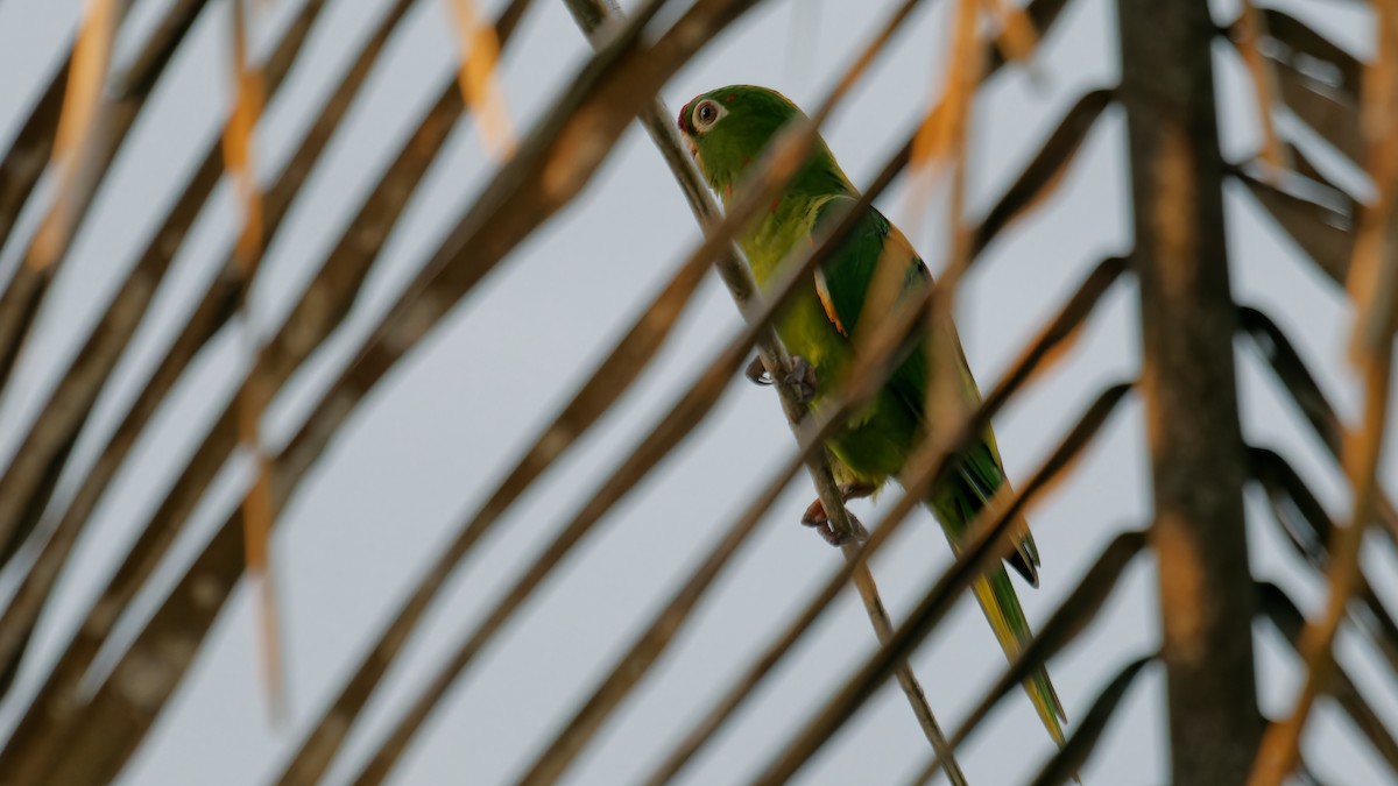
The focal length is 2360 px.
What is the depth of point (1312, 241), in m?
0.396
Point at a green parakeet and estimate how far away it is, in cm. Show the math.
Location: (837, 320)
Endpoints: (719, 91), (1060, 740)
Size in the image = sqrt((1060 - 719)**2 + (740 - 91)**2) = 733 px
True size ~ 26.0 cm
Distance from the camera = focal length * true size / size in the image = 2360 * 26.0 / 733 = 83.7 cm
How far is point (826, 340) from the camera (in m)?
0.822
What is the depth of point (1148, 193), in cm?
40.2
